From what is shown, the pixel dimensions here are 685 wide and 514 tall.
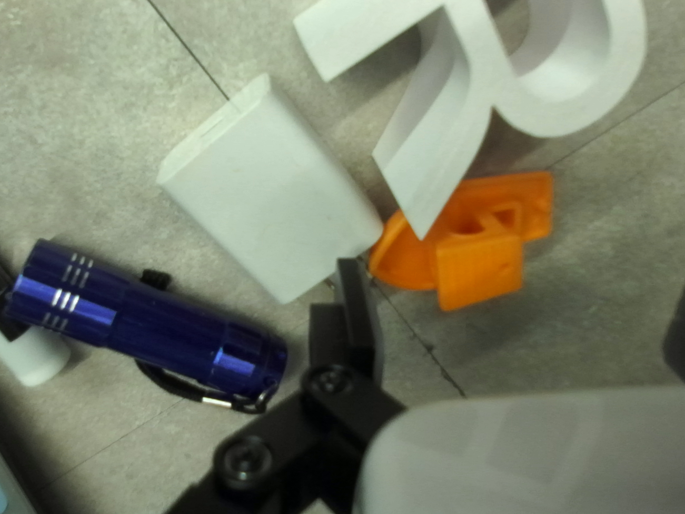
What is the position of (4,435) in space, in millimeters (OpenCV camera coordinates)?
(-132, 70, 208)

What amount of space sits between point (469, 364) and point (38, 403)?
166 mm

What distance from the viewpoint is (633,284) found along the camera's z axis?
21.6 centimetres

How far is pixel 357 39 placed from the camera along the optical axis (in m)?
0.12

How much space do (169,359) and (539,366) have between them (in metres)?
0.14

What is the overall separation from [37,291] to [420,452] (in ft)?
0.40

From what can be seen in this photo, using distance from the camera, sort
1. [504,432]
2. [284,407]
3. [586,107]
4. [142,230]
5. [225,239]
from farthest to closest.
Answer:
1. [142,230]
2. [225,239]
3. [586,107]
4. [284,407]
5. [504,432]

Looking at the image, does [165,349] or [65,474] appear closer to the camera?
[165,349]

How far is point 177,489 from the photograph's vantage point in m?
0.24

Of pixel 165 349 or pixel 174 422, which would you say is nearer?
pixel 165 349

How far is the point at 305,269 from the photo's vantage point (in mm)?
161

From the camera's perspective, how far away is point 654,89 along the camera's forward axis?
17.8 centimetres

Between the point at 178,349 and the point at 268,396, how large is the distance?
0.03 metres

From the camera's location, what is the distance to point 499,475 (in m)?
0.07

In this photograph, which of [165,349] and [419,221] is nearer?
[419,221]

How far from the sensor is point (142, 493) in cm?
23.6

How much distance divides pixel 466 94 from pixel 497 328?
0.11 metres

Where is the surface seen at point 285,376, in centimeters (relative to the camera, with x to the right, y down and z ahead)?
(-2.2, 4.6, 21.4)

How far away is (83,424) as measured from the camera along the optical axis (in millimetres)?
211

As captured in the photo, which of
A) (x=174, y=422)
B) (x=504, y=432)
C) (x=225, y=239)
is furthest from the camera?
(x=174, y=422)

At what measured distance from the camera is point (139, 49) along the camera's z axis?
0.15 meters

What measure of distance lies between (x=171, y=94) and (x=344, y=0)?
0.196 ft

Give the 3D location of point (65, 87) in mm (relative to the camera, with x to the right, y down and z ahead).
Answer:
(-76, -47, 149)
